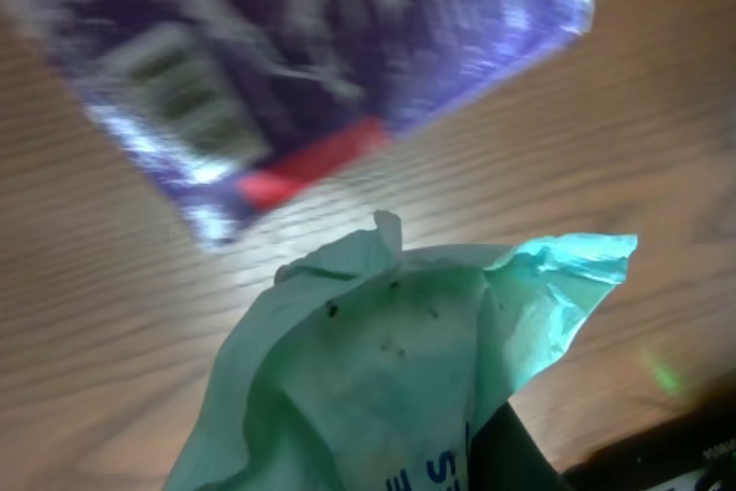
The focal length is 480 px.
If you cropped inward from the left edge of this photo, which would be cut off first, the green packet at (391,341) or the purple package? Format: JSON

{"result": "the purple package"}

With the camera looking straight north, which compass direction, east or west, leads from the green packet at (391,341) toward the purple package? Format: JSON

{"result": "west"}

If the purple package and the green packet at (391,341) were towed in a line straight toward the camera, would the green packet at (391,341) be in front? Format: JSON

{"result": "yes"}

